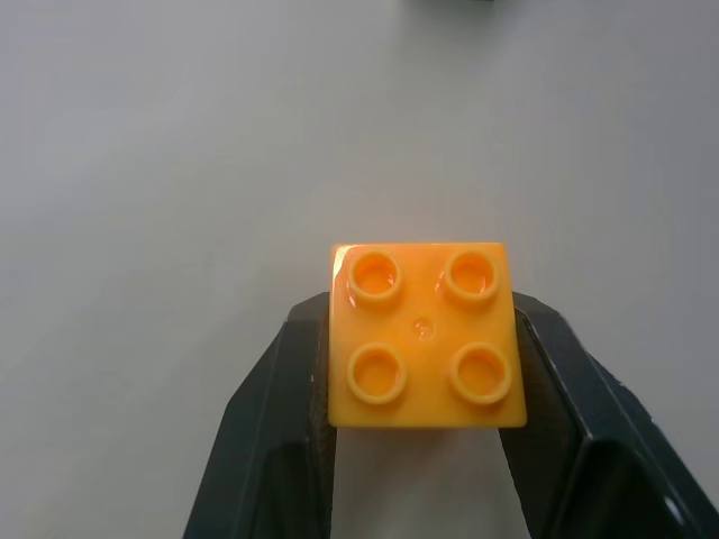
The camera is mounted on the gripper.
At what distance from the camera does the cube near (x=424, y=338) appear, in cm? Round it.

8 cm

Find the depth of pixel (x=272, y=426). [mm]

61 mm

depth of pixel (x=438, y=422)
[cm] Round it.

7 cm

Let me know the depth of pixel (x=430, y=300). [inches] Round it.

3 in

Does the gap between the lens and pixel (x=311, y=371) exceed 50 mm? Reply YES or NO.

YES

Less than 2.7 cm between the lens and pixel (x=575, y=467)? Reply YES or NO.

NO

